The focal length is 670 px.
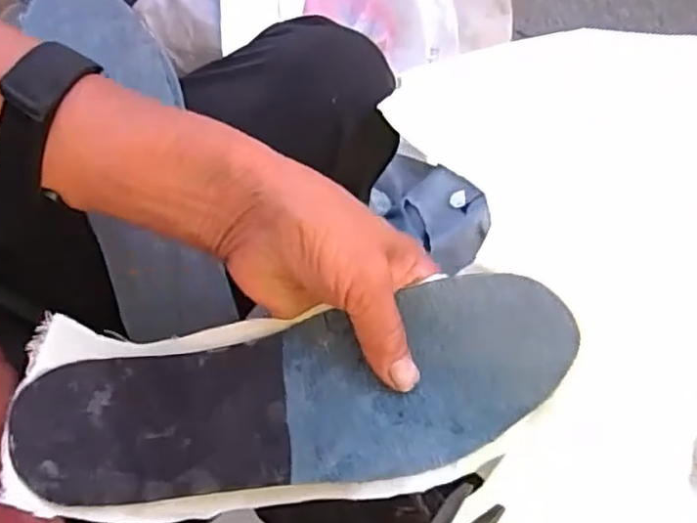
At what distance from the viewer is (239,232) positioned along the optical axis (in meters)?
0.288

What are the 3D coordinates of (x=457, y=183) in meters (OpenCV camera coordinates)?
(0.131, -0.097, 0.849)

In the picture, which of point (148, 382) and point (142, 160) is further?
point (148, 382)

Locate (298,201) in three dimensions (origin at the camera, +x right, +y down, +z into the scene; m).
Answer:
(-0.022, -0.025, 0.279)

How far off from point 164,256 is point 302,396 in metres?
0.127

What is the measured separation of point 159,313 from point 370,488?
158mm

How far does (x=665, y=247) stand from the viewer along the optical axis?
0.465 metres

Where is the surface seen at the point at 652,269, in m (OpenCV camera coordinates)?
(0.198, 0.005, 0.471)

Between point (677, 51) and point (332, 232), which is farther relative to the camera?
point (677, 51)

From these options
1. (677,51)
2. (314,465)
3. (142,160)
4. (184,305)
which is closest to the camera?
(142,160)

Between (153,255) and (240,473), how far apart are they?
142 millimetres

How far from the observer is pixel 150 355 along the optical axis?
0.323 metres

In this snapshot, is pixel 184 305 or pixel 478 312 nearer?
pixel 478 312

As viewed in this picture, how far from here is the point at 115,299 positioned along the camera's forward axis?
0.376 m

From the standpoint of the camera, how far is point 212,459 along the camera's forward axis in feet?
0.997

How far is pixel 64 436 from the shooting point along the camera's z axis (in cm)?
29.9

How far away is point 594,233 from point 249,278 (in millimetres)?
275

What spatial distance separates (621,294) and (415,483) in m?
0.244

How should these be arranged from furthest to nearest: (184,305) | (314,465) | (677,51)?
(677,51)
(184,305)
(314,465)

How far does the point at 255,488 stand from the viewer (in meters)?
0.302

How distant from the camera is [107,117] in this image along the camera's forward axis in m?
0.265

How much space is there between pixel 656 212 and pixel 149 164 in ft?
1.109

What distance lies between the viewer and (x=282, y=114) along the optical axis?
0.375m
